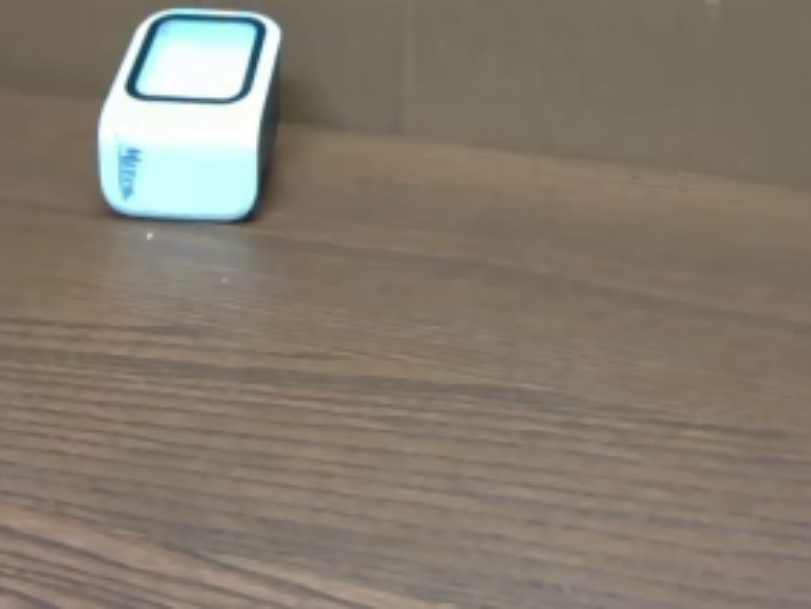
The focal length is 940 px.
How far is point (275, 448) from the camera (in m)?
0.37
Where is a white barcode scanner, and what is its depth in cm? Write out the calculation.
Location: (189, 108)
Opposite edges: (103, 110), (276, 118)
Apparent size = √((276 − 103)² + (118 − 110)²) = 173 px
Real size ≈ 9.6 cm
Depth = focal length × real size / apparent size = 940 × 9.6 / 173 = 52.2 cm
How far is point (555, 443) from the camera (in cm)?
37.9
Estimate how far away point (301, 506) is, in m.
0.34
